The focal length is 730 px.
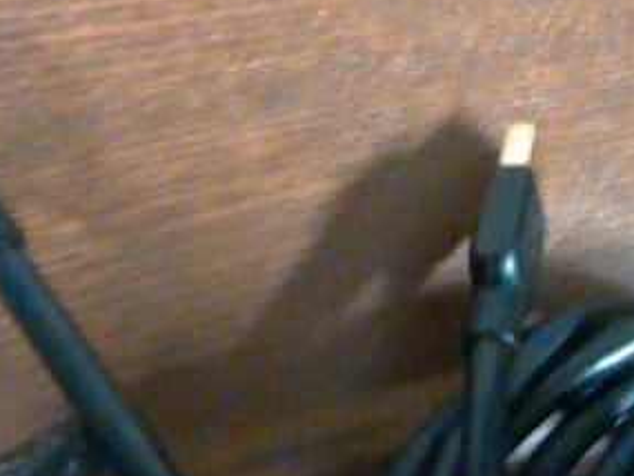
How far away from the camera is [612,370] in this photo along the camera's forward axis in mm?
101

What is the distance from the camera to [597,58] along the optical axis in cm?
13.3

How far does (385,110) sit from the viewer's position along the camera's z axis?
4.91 inches

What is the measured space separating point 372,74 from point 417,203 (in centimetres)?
2.4

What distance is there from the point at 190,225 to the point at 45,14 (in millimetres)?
41

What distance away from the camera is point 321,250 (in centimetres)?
11.9

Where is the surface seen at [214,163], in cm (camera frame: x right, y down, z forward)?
(-1.6, -1.2, 11.9)

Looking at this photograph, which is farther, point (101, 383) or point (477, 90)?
point (477, 90)

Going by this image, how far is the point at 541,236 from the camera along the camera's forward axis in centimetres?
11.8

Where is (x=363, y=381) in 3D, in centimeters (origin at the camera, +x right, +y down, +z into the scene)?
(0.8, 2.2, 11.6)

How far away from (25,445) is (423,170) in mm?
72

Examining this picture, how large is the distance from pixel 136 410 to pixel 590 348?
0.219ft

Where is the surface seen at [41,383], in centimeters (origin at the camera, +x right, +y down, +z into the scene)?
(-3.9, 2.0, 10.9)

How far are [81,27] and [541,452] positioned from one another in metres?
0.096

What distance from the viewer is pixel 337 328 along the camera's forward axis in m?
0.117

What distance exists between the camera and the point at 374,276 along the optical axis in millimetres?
119

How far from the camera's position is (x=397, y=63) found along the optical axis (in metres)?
0.126

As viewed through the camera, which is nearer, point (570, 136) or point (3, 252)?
point (3, 252)

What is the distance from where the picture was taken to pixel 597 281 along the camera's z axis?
0.124m
